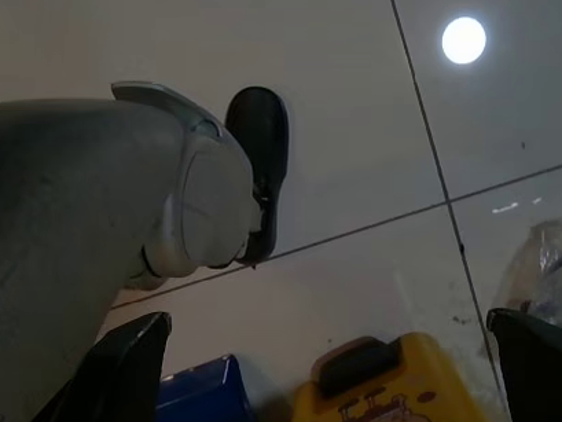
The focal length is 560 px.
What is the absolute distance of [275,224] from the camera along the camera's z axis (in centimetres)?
63.9

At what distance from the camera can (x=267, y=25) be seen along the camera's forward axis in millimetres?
605

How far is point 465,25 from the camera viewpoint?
59.5 centimetres

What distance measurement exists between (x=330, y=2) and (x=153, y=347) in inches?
21.93

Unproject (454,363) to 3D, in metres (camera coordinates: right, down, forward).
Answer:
(0.205, 0.181, 0.653)

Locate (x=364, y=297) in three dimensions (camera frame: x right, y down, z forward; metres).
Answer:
(0.098, 0.102, 0.650)

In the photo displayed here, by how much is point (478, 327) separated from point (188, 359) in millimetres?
348

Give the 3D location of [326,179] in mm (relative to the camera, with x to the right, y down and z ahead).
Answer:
(51, -36, 632)

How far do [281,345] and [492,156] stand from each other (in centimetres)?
32.6

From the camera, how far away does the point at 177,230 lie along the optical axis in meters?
0.26

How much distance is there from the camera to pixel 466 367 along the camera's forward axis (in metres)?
0.66

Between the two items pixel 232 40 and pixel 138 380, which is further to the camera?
pixel 232 40

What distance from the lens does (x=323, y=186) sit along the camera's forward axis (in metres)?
0.63

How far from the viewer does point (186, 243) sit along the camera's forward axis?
0.27m

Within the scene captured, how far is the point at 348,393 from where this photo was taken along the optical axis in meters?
0.59

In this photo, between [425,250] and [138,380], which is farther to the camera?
[425,250]

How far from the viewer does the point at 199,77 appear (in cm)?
61.9

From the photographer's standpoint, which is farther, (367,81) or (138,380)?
(367,81)

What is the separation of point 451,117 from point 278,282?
26.9cm

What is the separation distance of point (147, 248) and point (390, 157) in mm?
418

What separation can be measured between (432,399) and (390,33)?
0.38 m
